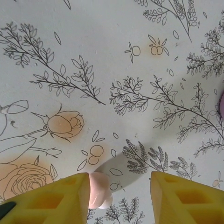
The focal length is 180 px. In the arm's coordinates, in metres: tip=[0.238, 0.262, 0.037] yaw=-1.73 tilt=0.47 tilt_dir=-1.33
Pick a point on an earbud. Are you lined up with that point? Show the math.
Earbud: pixel (97, 189)
Spot straight below the gripper: (102, 158)
Error right in the picture: about -0.008 m
Error up in the picture: about -0.013 m
Picture right, in the arm's axes = (cos(yaw), sin(yaw)) = (cos(-1.73), sin(-1.73)) = (-0.159, -0.987)
Picture up, in the arm's axes = (-sin(yaw), cos(yaw)) = (0.987, -0.159)
Move = error right * picture right + error up * picture up = -0.008 * (-0.159, -0.987) + (-0.013) * (0.987, -0.159) = (-0.012, 0.010) m
New position = tip + move = (0.238, 0.262) + (-0.012, 0.010) = (0.226, 0.272) m
Distance to move = sqrt((-0.012)^2 + 0.010^2) = 0.016 m
Lined up (within 0.02 m)? 0.016 < 0.02, so yes
